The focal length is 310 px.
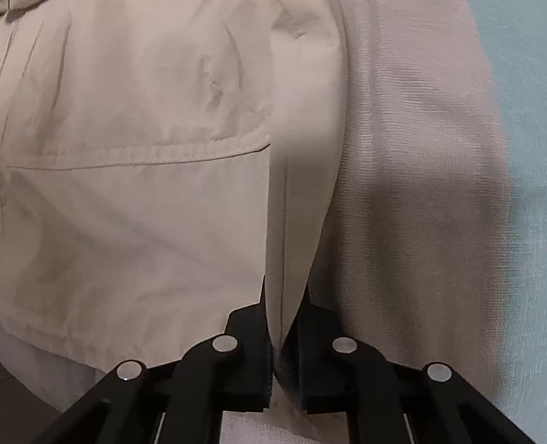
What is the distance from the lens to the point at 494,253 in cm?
11.5

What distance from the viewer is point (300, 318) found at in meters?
0.100

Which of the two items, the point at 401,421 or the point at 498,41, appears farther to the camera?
the point at 498,41

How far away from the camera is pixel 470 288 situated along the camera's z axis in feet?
0.388

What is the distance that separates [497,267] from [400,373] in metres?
0.082

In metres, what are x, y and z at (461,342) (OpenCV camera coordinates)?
(0.089, 0.059, 0.118)

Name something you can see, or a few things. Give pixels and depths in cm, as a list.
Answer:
- striped cloth (526, 135): 10.7 cm

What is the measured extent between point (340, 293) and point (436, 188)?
6.4 cm

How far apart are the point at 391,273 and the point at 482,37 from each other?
13.6cm

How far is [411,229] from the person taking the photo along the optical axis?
0.126m

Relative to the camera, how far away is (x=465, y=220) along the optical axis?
120mm

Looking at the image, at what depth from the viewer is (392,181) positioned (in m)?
0.128

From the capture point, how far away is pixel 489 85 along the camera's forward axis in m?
0.113

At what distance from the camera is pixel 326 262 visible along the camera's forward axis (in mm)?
139

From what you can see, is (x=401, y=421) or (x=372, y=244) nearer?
(x=401, y=421)

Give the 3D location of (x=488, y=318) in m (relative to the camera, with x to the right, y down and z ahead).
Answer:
(0.102, 0.047, 0.115)

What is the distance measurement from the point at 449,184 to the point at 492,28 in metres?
0.098

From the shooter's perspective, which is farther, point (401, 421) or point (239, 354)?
point (239, 354)
